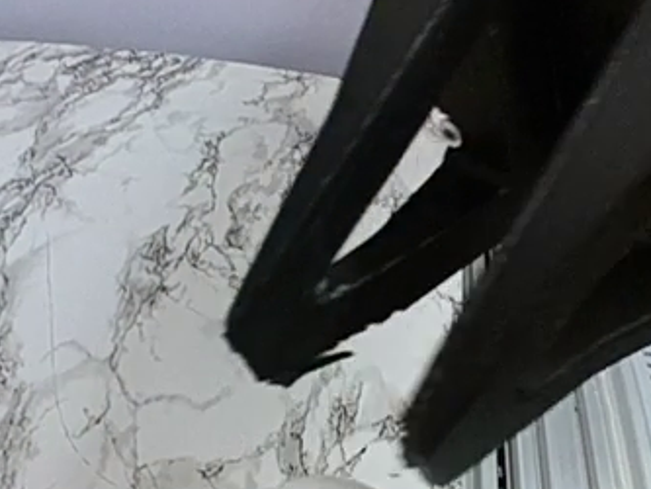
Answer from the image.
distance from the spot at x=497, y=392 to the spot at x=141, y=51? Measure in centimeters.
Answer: The real-world distance between the spot at x=497, y=392 and the spot at x=141, y=51 is approximately 69.9 cm.
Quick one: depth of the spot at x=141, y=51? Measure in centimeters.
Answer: Relative to the camera, the spot at x=141, y=51 sits at a depth of 70.2 cm.
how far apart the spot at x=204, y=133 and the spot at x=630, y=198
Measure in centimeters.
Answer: Measured in 3D, the distance from the spot at x=204, y=133 to the spot at x=630, y=198 is 52.7 cm.
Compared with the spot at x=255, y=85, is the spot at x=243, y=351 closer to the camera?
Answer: Yep
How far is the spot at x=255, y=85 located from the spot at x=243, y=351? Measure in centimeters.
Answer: From the spot at x=255, y=85 to the spot at x=243, y=351 it is 58.8 cm.
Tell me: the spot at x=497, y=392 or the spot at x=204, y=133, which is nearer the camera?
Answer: Comparing the spot at x=497, y=392 with the spot at x=204, y=133, the nearer to the camera is the spot at x=497, y=392.
